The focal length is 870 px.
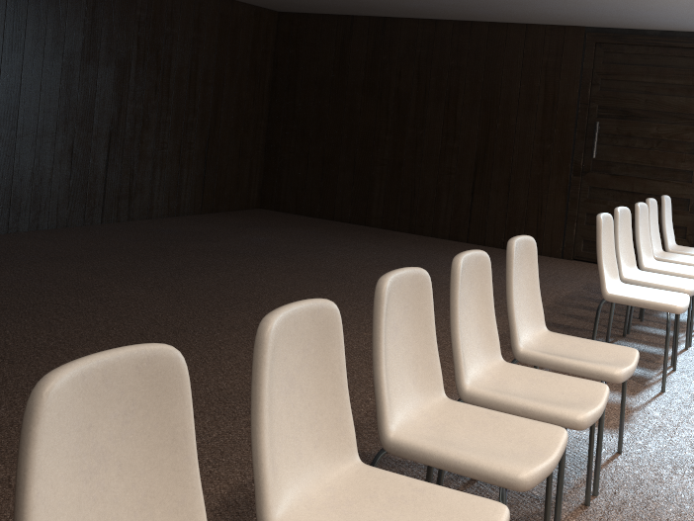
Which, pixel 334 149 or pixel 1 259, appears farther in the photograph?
pixel 334 149

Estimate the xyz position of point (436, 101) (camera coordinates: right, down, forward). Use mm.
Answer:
(1004, -1784, 9589)

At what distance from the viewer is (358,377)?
4.58 metres

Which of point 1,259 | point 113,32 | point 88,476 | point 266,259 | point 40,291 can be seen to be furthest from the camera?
point 113,32

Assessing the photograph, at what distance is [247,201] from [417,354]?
26.5 feet

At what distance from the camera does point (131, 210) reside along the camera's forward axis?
353 inches

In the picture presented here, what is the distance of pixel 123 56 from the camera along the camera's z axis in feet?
27.6

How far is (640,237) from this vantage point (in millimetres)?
5963

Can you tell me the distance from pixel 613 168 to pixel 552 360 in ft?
19.1

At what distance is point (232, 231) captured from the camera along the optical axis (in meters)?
8.90

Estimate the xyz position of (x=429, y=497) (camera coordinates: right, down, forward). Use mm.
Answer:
(200, 559, 2158)

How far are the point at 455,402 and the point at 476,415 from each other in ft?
0.32

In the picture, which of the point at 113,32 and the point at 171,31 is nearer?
the point at 113,32

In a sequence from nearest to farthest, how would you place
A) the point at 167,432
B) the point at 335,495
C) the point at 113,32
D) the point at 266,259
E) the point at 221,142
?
the point at 167,432, the point at 335,495, the point at 266,259, the point at 113,32, the point at 221,142

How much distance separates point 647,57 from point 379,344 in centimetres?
704

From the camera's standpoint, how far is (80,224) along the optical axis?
8400 millimetres

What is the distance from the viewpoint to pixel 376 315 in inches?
98.6

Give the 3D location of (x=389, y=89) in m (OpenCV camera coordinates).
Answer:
(0.48, -1.97, 9.86)

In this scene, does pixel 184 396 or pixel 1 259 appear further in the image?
pixel 1 259

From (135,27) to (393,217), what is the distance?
353 centimetres

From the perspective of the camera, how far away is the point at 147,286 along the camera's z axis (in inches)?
244

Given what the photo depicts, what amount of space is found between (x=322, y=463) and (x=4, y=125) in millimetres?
6148

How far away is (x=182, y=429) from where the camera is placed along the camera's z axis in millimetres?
1762
